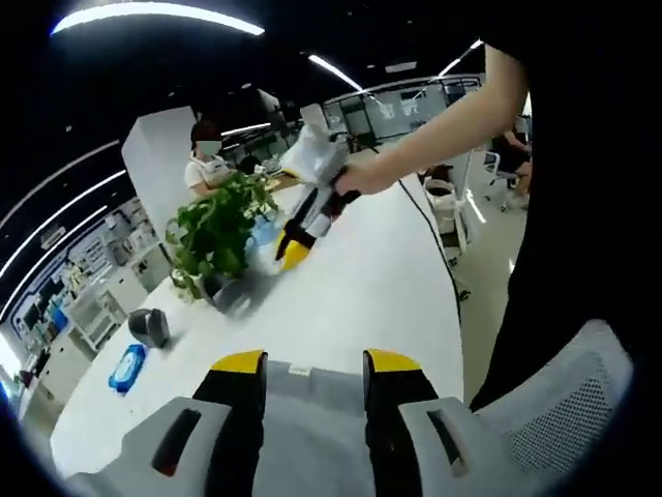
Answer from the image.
Q: What's the z-distance of the spot at (x=428, y=101) from the camera, in cm?
A: ~433.3cm
Q: Quick one: depth of the spot at (x=409, y=181), in cm?
A: ~90.2cm
Q: Which has the larger distance to the camera, the spot at (x=501, y=209) or the spot at (x=316, y=165)?
A: the spot at (x=501, y=209)
Q: how about the spot at (x=227, y=253), is it farther than 30cm from the camera
Write 1 for yes and 0 for no.
A: 1
Q: Guess how far the spot at (x=391, y=323) is from the lens. Give it in cm.
A: ~33.8cm
Q: How far back from the lens is the spot at (x=362, y=106), in cm?
A: ~485.2cm
Q: dist the spot at (x=501, y=209) to the spot at (x=391, y=323), in cm?
A: ~240.4cm
